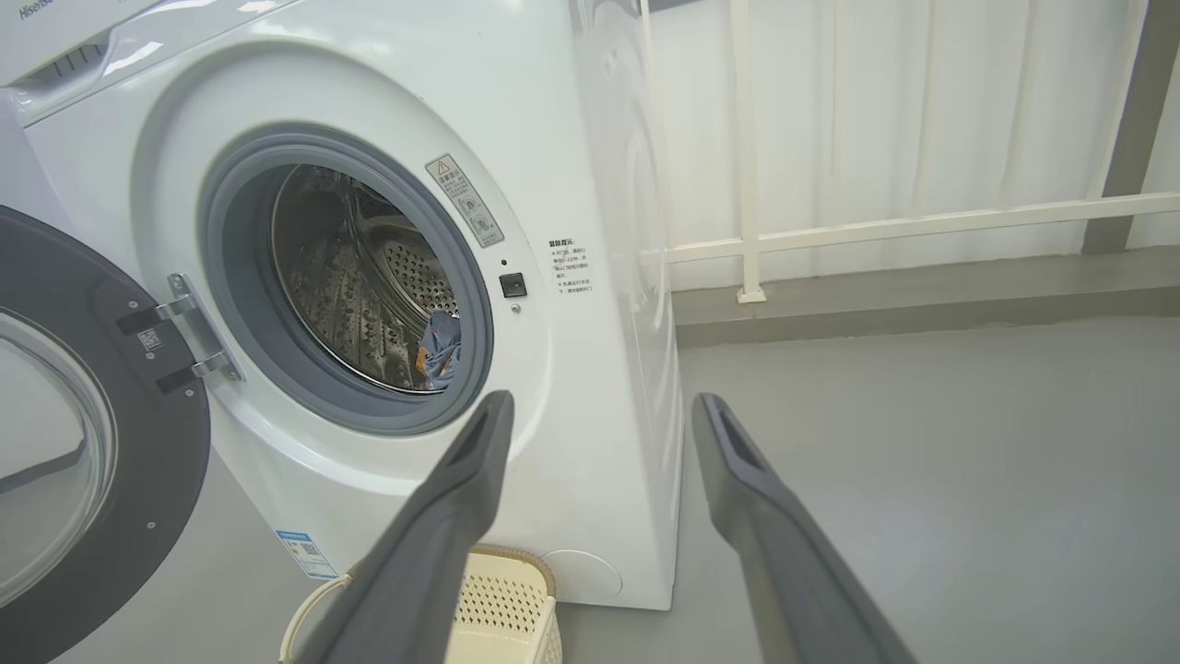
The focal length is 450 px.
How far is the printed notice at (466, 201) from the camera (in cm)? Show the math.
Real size ~ 7.9 cm
Opposite edges: (437, 160), (495, 242)
Size in the image = sqrt((495 - 437)**2 + (242 - 160)**2) = 100 px
Depth = focal length * real size / size in the image = 450 * 7.9 / 100 = 35.5 cm
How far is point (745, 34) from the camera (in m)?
0.897
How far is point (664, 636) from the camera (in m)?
0.520
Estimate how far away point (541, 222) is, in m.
0.352
